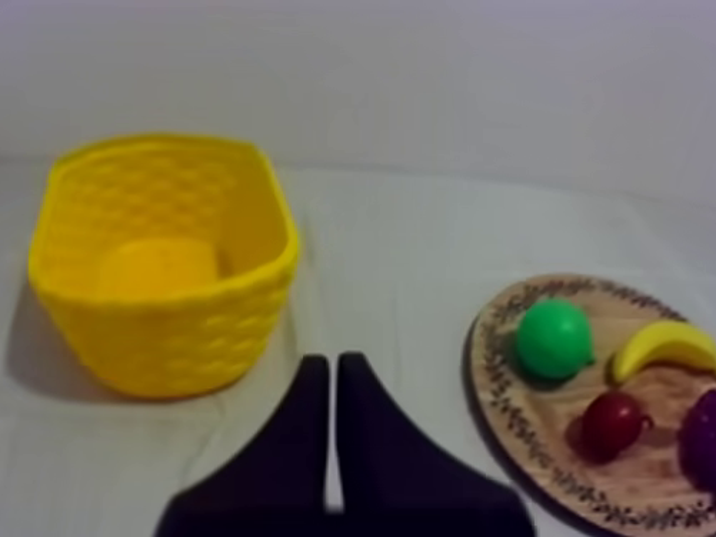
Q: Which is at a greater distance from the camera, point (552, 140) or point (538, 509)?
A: point (552, 140)
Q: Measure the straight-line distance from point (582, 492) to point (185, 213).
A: 43.9 cm
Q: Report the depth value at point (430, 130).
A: 71.7 cm
